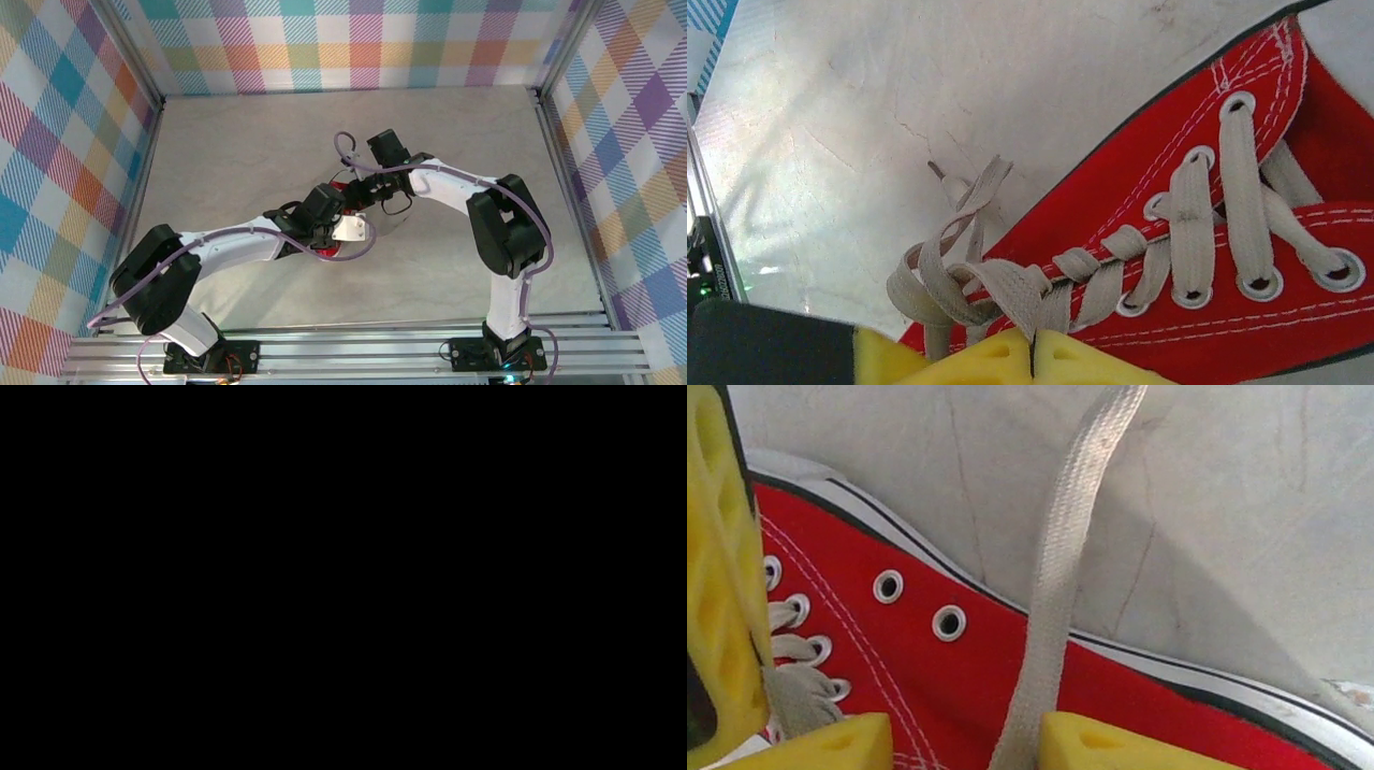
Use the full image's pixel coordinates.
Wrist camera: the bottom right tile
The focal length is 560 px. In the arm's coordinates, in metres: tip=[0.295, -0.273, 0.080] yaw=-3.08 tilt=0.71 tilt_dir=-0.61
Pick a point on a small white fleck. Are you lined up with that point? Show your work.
Small white fleck: pixel (1361, 694)
Going straight down, the gripper lands at: (1000, 720)
Gap right in the image ~ 0.057 m
Gap up in the image ~ 0.000 m
Image right, in the arm's axes = (cos(yaw), sin(yaw)) = (cos(-3.08), sin(-3.08)) = (-0.998, -0.062)
Image up, in the arm's axes = (-sin(yaw), cos(yaw)) = (0.062, -0.998)
Move = gap right * image right + gap up * image up = 0.057 * (-0.998, -0.062) + 0.000 * (0.062, -0.998) = (-0.057, -0.004) m
New position = tip + move = (0.295, -0.273) + (-0.057, -0.004) = (0.238, -0.277) m
Distance to move = sqrt((-0.057)**2 + (-0.004)**2) = 0.057 m
Lined up (within 0.02 m)? 0.057 >= 0.02, so no
